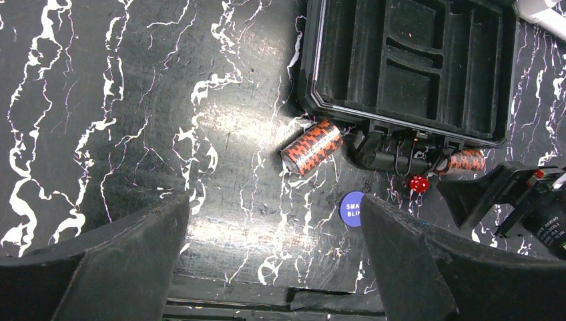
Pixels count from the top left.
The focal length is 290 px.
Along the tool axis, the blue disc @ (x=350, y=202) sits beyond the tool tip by 12.4 centimetres.
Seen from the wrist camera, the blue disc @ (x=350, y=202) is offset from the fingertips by 9.9 centimetres right.
